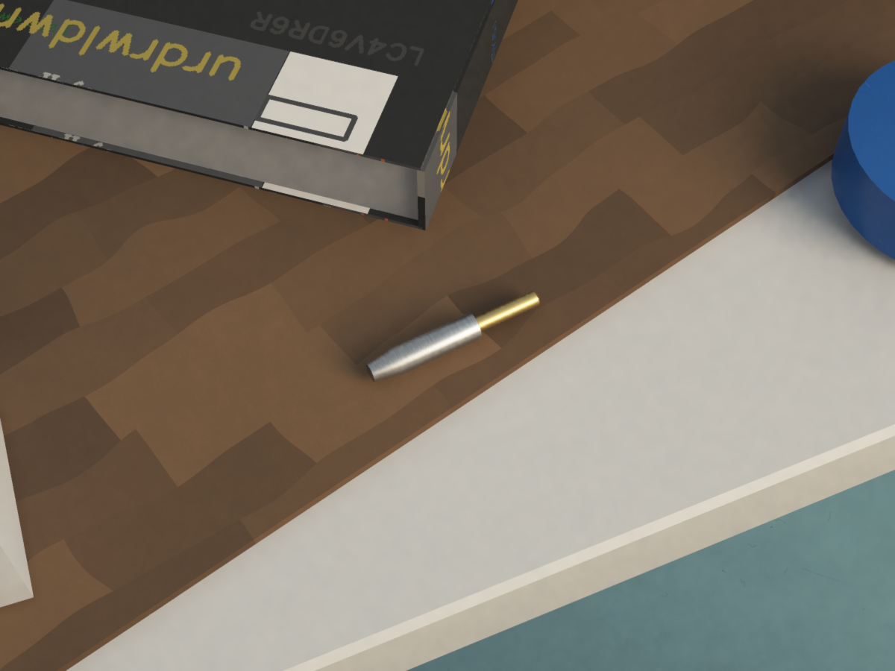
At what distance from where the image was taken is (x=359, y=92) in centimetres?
35.8

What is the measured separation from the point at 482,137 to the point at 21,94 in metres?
0.12

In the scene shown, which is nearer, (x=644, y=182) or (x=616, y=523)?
(x=616, y=523)

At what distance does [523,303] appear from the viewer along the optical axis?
1.133 feet

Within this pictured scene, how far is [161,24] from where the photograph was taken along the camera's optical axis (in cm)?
37.1

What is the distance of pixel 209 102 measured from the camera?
1.167ft

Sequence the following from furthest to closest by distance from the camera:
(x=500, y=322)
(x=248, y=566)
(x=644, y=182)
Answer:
(x=644, y=182) → (x=500, y=322) → (x=248, y=566)

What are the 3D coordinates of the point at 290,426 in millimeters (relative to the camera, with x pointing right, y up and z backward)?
(-38, -22, -332)

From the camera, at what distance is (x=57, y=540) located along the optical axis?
316 millimetres

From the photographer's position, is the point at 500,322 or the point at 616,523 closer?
the point at 616,523

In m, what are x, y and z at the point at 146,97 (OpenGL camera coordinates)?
(-0.078, 0.061, -0.357)

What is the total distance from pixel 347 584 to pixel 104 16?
169 mm

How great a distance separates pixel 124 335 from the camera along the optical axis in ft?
1.14

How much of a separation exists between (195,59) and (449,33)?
67 mm

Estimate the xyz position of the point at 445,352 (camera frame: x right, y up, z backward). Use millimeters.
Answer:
(0, -4, -339)

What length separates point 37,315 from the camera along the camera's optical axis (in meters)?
0.35

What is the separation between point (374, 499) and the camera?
0.33m

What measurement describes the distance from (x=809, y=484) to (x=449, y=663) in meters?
0.65

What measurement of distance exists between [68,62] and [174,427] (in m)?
0.10

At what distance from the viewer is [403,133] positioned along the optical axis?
350 millimetres

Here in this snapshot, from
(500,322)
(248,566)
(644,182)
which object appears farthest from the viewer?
(644,182)

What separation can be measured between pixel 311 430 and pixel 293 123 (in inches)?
3.13

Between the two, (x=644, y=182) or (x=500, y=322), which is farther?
(x=644, y=182)
